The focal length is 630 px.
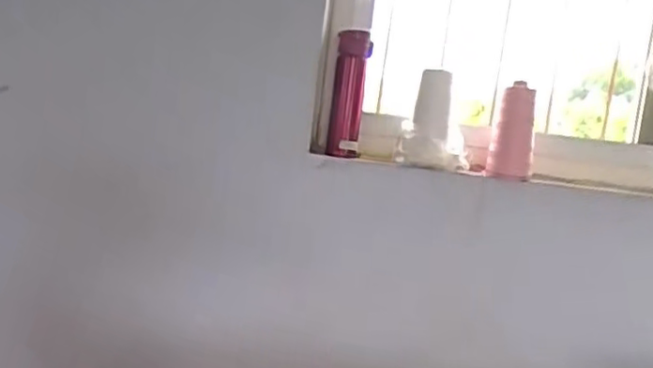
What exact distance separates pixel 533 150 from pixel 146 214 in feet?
2.97

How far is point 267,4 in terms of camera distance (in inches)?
42.78

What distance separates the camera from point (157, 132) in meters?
1.46

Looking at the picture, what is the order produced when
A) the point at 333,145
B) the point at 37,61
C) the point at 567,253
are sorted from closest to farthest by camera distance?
1. the point at 333,145
2. the point at 567,253
3. the point at 37,61

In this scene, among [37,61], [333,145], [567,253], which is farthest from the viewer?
[37,61]

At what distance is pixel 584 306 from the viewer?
4.136 feet

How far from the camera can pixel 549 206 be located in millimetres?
1114

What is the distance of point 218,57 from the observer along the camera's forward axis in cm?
128.2

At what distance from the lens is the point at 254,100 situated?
122.0cm

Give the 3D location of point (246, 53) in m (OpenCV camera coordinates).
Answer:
(-0.151, -0.246, 1.190)

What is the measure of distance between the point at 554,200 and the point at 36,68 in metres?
1.26

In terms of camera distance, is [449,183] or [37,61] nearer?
[449,183]

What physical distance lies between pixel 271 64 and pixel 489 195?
0.45 m

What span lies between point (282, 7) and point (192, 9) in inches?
12.03

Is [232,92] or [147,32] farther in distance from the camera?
[147,32]

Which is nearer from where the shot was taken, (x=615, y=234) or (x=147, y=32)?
(x=615, y=234)

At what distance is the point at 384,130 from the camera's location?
1.12 metres

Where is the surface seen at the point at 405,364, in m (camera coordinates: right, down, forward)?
(0.151, 0.344, 1.204)

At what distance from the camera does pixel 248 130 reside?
1259 mm

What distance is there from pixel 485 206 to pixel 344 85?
339 millimetres

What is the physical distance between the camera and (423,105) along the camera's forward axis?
1059 millimetres

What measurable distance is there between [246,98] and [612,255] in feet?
2.46

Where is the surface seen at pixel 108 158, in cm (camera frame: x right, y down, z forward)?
(-53.2, -6.3, 154.3)
